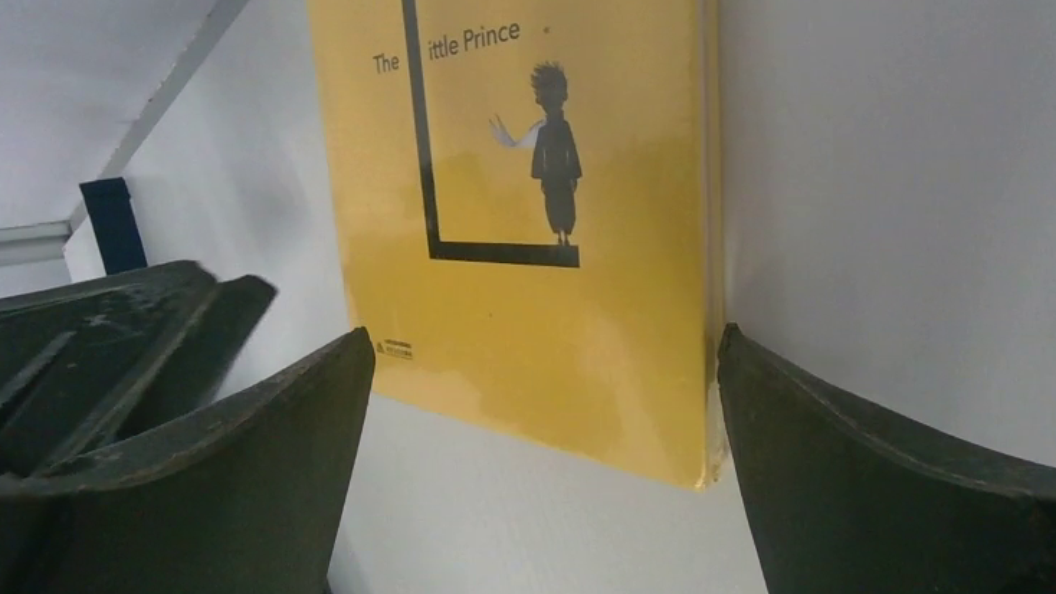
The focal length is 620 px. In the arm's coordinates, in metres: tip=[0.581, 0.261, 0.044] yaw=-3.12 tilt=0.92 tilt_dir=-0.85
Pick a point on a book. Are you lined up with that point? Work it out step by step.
Book: at (517, 43)
Going straight down, the gripper lands at: (591, 325)
Error right in the picture ≈ -0.026 m
Error up in the picture ≈ 0.072 m
Picture right, in the arm's axes = (cos(yaw), sin(yaw)) = (cos(-3.12), sin(-3.12)) = (-1.000, -0.022)
Picture up, in the arm's axes = (-sin(yaw), cos(yaw)) = (0.022, -1.000)
Move = error right * picture right + error up * picture up = -0.026 * (-1.000, -0.022) + 0.072 * (0.022, -1.000) = (0.028, -0.071) m
Goal = tip + move = (0.581, 0.261) + (0.028, -0.071) = (0.609, 0.190) m
Distance to move = sqrt(0.028^2 + (-0.071)^2) = 0.076 m
Lined up (within 0.02 m)? 0.076 >= 0.02, so no
